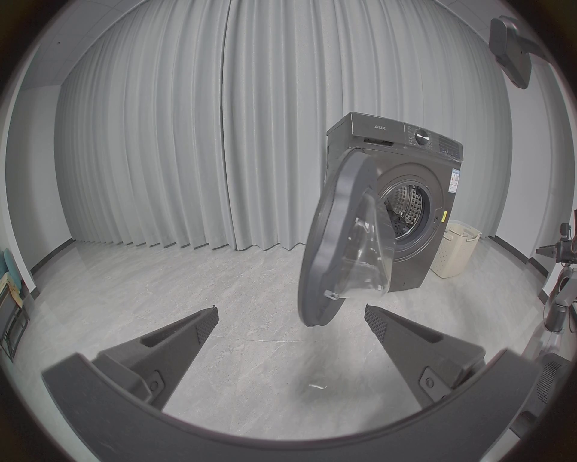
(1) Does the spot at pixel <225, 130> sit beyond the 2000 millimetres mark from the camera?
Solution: nope
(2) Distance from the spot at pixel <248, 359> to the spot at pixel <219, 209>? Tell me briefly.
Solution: Straight line: 1002 millimetres.
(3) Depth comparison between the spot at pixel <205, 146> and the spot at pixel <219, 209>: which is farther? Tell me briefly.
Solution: The spot at pixel <219, 209> sits farther back.
